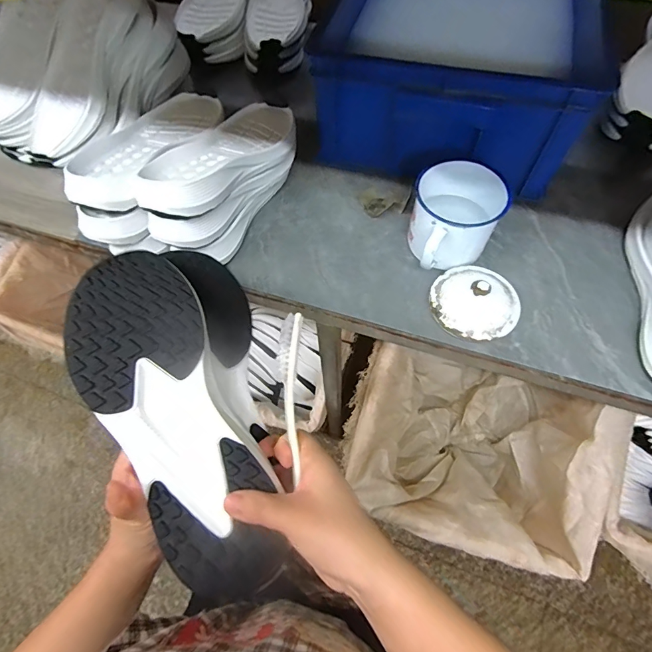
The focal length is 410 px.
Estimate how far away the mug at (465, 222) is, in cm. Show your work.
Edge pixels: (450, 160), (450, 268)
Actual size: about 13.5 cm
Size in pixels = 268 - 160 = 108 px
Distance = focal length * actual size / size in pixels = 410 * 13.5 / 108 = 51.2 cm
